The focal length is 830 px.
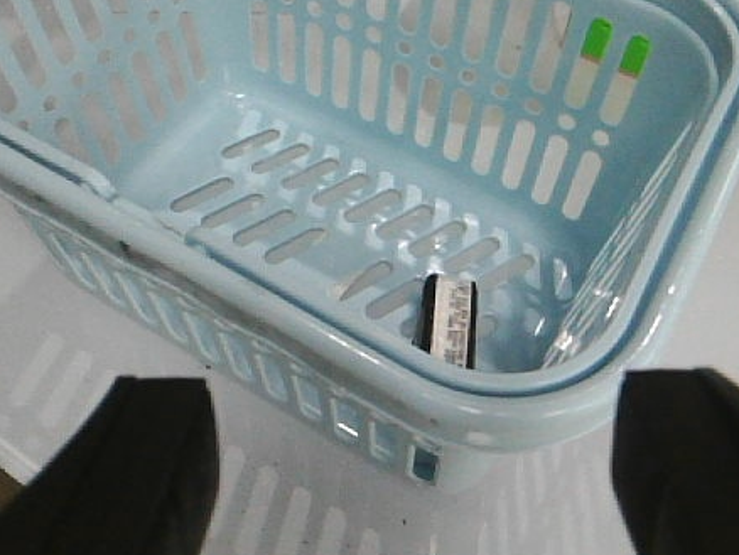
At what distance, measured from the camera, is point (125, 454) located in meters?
0.10

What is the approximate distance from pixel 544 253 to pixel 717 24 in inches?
7.00

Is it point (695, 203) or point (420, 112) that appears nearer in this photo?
point (695, 203)

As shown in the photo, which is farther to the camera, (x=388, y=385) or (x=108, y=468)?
(x=388, y=385)

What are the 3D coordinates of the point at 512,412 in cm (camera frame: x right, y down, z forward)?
(3.9, 3.7, 23.0)

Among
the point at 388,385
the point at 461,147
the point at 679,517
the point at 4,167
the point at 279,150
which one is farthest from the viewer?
the point at 279,150

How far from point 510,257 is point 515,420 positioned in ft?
0.81

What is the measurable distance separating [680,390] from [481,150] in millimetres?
367

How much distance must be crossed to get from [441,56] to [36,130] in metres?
0.20

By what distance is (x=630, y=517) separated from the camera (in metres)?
0.11

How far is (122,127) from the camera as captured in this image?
0.46 metres

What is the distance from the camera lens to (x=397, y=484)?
1.342ft

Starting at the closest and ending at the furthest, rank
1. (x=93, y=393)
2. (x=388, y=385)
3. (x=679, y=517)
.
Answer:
(x=679, y=517) < (x=388, y=385) < (x=93, y=393)

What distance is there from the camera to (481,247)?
0.47 meters

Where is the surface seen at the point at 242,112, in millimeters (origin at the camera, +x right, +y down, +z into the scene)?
(-80, -103, 515)

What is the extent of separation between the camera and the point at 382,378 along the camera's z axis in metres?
0.24

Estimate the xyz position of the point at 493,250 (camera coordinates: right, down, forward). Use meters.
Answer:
(0.070, -0.015, 0.469)

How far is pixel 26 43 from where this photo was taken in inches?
15.06

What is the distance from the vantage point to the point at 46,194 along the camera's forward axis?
0.870ft

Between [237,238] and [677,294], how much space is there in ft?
0.90

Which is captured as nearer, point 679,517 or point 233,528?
point 679,517

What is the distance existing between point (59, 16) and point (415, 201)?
0.698 feet

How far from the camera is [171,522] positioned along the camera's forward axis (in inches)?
3.68
